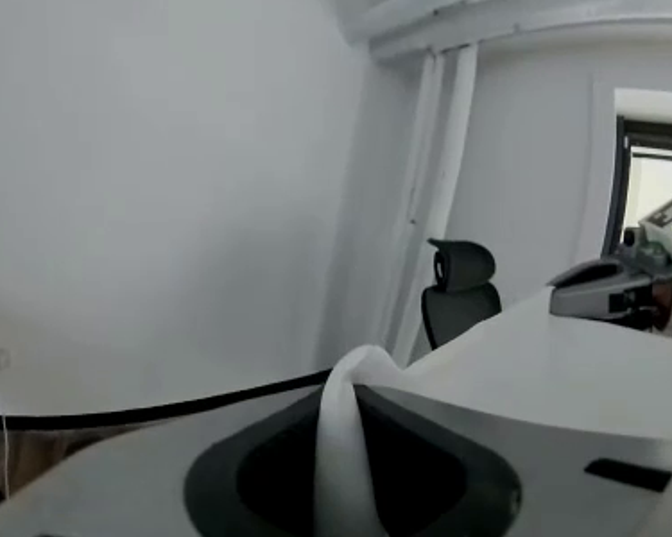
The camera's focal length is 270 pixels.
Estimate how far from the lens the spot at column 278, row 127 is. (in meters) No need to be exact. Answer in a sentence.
The spot at column 278, row 127 has a depth from the camera of 1.12 meters.
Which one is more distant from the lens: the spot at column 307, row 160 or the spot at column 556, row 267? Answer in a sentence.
Seen from the camera, of the spot at column 307, row 160 and the spot at column 556, row 267 the further one is the spot at column 307, row 160.
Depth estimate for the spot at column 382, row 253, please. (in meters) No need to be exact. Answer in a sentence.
From the lens, the spot at column 382, row 253 is about 1.76 meters away.
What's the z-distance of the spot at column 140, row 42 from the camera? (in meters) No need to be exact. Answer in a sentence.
The camera is separated from the spot at column 140, row 42 by 0.68 meters.
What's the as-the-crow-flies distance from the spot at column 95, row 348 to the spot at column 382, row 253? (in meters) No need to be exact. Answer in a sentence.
The direct distance between the spot at column 95, row 348 and the spot at column 382, row 253 works out to 1.61 meters.
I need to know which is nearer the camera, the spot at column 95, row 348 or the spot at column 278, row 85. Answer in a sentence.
Between the spot at column 95, row 348 and the spot at column 278, row 85, the one that comes first in depth is the spot at column 95, row 348.
